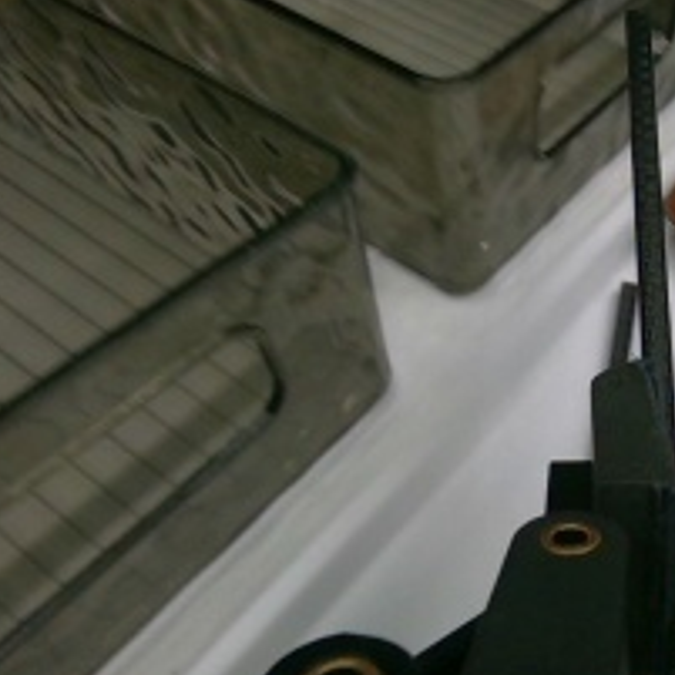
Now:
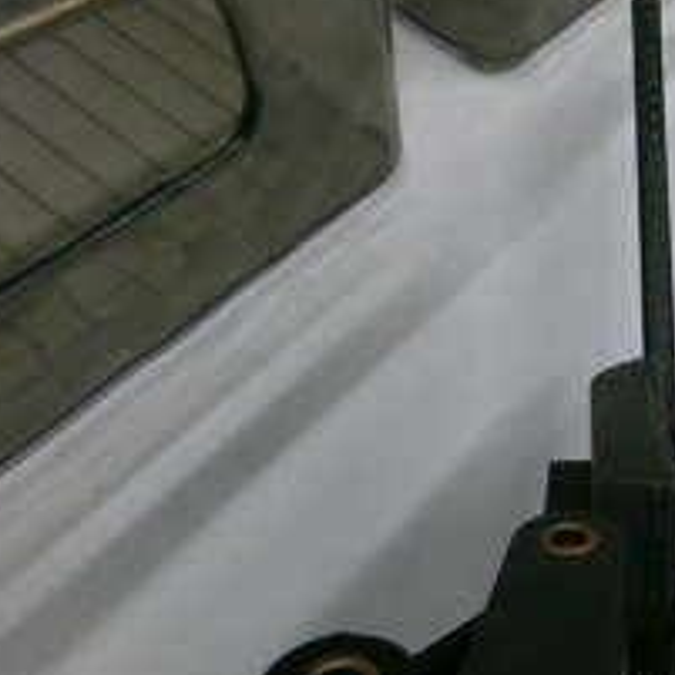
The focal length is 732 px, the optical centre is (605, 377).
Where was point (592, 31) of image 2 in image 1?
[538, 254]
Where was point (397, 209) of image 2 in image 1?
[390, 422]
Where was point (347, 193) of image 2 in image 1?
[351, 416]
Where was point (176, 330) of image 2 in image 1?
[227, 540]
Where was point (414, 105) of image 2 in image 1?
[402, 331]
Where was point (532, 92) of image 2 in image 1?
[494, 309]
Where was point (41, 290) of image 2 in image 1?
[139, 540]
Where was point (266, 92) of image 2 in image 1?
[289, 377]
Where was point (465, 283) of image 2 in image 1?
[443, 480]
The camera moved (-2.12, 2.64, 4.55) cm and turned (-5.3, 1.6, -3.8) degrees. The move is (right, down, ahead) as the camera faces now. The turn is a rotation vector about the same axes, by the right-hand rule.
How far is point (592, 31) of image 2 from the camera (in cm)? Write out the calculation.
Match in image 1: (538, 254)
Lens distortion: small
Corrected for the turn = (538, 254) rotated by (5.3, -1.6, 3.8) degrees = (527, 178)
Disparity in y = 178 - 31 = 147 px
Pixels from centre = 178 - 377 = -199 px
Depth = (focal length * move down - pixels from centre * move ahead) / disparity = (732 * 2.64 - (-199) * 4.55) / 147 = (1932.48 - (-905.45)) / 147 = 2837.93 / 147 = 19.3 cm
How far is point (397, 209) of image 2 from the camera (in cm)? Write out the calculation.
Match in image 1: (390, 422)
Lens distortion: small
Corrected for the turn = (390, 422) rotated by (5.3, -1.6, 3.8) degrees = (367, 339)
Disparity in y = 339 - 209 = 130 px
Pixels from centre = 339 - 377 = -38 px
Depth = (focal length * move down - pixels from centre * move ahead) / disparity = (732 * 2.64 - (-38) * 4.55) / 130 = (1932.48 - (-172.9)) / 130 = 2105.38 / 130 = 16.2 cm
